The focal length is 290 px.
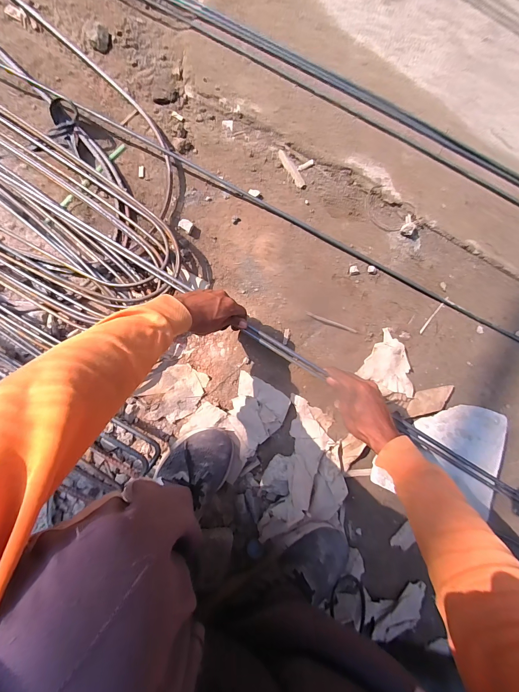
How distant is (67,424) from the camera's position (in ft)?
0.69

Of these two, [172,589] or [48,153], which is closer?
[172,589]

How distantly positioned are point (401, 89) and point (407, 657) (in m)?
1.18

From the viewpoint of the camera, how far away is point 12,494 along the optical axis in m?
0.17

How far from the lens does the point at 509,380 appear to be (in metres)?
0.65

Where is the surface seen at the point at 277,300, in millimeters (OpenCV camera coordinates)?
(36, -92, 592)

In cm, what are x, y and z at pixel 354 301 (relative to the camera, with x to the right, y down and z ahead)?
(20.2, -9.4, 61.6)

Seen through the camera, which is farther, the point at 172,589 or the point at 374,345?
the point at 374,345

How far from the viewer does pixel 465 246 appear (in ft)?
2.12

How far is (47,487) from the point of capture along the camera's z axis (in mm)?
171

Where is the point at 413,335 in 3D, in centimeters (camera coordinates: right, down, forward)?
(32.8, -2.2, 61.9)

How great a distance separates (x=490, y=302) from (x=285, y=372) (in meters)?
0.49

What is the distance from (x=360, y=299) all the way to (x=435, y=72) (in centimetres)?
56.7

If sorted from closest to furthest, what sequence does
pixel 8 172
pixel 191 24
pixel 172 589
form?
1. pixel 172 589
2. pixel 8 172
3. pixel 191 24

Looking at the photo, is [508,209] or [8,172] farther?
[508,209]

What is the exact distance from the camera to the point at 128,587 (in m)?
0.14

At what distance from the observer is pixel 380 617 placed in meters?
0.55

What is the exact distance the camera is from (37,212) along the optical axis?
58.2 centimetres

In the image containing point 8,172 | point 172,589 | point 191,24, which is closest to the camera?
point 172,589

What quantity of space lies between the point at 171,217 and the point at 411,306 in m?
0.54

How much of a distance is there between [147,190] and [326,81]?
46.8 cm

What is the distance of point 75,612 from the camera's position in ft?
0.42

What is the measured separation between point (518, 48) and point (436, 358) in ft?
2.62
